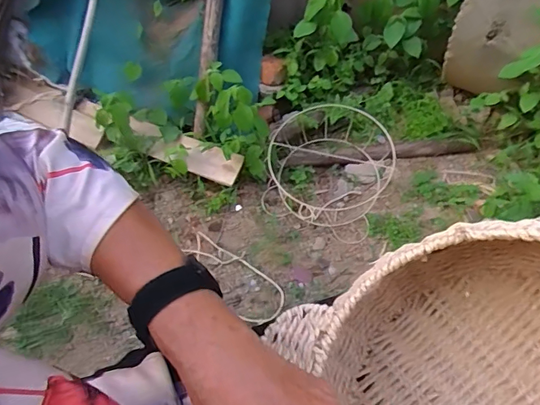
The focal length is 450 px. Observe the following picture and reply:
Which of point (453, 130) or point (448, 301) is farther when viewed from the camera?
point (453, 130)

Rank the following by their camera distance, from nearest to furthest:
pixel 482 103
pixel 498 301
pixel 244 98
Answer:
pixel 498 301 → pixel 244 98 → pixel 482 103

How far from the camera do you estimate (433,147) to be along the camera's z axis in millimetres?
1180

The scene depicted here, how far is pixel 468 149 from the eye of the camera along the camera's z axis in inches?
47.39

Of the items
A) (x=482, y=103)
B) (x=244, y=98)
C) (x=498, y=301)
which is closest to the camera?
(x=498, y=301)

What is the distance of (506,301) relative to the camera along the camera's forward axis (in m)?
0.403

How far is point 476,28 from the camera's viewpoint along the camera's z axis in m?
1.032

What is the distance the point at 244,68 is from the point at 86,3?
482mm

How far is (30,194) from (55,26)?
44.57 inches

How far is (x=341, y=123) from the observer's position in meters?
1.244

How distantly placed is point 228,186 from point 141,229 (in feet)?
2.631

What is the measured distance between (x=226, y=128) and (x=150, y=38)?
36.2cm

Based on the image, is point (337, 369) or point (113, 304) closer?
point (337, 369)

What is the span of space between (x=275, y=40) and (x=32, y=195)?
109.6cm

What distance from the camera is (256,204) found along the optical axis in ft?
3.680

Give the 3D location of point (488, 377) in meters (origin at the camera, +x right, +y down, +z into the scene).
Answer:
(0.186, 0.149, 0.381)

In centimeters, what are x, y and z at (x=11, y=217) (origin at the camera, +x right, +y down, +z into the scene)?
(-15.7, 0.9, 27.0)

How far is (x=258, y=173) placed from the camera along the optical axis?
1085 mm

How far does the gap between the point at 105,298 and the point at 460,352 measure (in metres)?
0.813

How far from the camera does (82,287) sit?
101.2 cm

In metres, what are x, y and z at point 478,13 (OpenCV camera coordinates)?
(0.472, -0.429, 1.012)

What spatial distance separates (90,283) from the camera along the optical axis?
1.018 meters

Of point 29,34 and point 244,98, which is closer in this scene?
point 244,98
